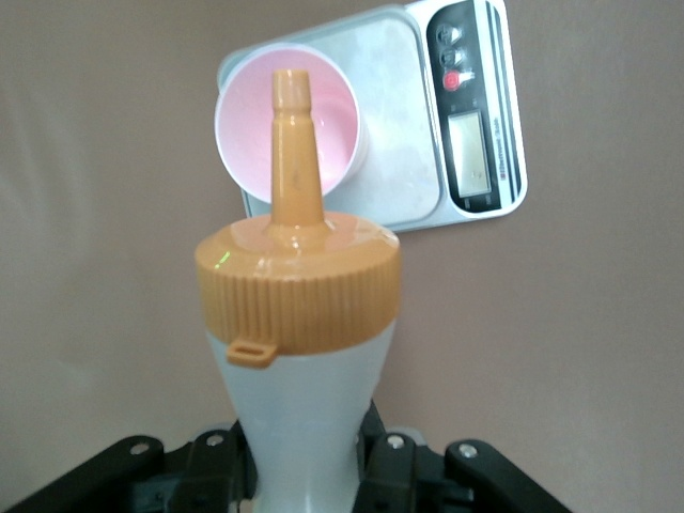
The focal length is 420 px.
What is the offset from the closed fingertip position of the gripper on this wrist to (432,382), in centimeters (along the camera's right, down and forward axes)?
(8.3, 4.2, 17.4)

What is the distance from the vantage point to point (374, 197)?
11.28 inches

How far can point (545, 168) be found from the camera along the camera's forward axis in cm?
29.2

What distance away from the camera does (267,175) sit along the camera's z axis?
0.214m

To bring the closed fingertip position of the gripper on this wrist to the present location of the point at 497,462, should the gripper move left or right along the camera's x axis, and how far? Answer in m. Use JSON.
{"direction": "right", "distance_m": 0.050}

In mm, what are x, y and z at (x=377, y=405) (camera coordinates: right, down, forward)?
(11, 50, 141)

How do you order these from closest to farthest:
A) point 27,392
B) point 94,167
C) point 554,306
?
point 554,306 < point 94,167 < point 27,392

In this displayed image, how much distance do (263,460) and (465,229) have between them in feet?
0.791

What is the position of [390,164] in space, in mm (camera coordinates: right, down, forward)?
(31, -64, 280)

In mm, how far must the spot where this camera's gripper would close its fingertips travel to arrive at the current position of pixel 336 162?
170

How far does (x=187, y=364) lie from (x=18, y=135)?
10.49 inches

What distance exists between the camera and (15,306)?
1.383 ft

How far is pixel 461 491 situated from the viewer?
0.102m

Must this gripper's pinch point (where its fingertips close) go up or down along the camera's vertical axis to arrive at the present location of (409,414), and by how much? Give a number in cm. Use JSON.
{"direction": "down", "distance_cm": 7.2}

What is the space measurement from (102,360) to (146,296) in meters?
0.092

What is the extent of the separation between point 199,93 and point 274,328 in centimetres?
31.3

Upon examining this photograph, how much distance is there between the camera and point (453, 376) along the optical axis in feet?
1.094

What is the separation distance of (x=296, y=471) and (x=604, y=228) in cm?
27.7

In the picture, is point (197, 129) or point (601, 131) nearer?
point (601, 131)

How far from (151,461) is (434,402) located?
0.896 ft

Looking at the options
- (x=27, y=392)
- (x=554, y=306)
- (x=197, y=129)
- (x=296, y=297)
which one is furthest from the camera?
(x=27, y=392)

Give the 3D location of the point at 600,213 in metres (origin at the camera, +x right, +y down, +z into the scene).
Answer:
(0.180, -0.032, 0.289)

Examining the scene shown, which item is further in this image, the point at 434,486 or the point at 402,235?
the point at 402,235

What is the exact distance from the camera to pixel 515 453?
0.333 m

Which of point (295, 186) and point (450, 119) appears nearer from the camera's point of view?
point (295, 186)

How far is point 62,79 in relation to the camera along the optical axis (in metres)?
0.362

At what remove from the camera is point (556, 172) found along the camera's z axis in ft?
0.954
